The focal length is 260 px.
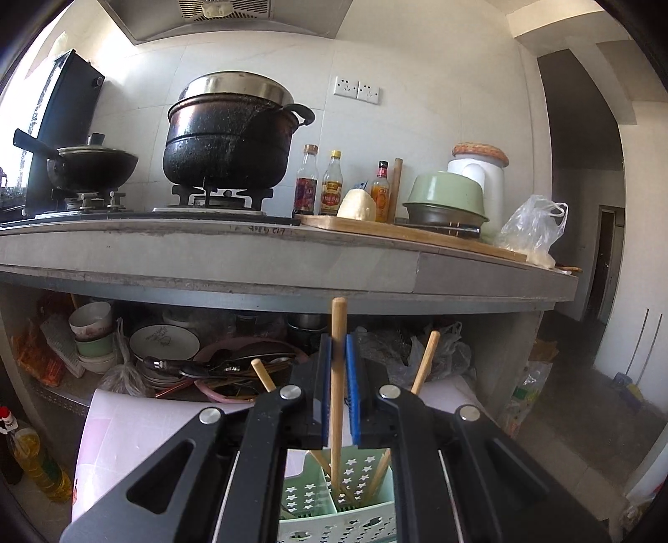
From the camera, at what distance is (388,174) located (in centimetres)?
84.0

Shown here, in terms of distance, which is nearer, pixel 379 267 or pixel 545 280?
pixel 379 267

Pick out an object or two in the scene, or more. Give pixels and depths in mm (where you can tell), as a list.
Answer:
- green star-holed utensil holder [317, 493]: 191 mm
- grey counter [292, 259]: 286 mm
- wok [92, 165]
- big black pot [229, 133]: 346 mm
- wooden chopstick [337, 376]

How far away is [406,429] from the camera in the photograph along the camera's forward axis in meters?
0.061

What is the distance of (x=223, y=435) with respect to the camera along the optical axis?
61mm

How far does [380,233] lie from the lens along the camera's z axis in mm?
326

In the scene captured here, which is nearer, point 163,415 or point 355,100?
point 163,415

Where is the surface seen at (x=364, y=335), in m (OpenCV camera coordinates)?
(0.066, 0.120, 0.558)

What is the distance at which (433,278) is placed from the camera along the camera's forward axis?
33.8 cm

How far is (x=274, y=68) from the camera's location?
2.174 ft

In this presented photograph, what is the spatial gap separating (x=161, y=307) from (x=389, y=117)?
1.049 m

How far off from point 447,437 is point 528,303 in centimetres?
57.7

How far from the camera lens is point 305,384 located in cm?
8.7

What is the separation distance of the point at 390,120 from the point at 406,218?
383 mm

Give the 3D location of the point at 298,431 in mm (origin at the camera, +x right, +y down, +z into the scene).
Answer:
(-11, 45, 67)

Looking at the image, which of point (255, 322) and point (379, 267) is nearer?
point (379, 267)

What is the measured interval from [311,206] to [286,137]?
29.2cm

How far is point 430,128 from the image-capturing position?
84.2cm
